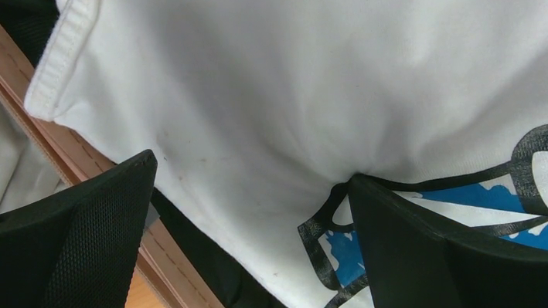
Input: gripper axis vs the folded white printed T-shirt at (291, 63): inside 3 cm?
Output: No.
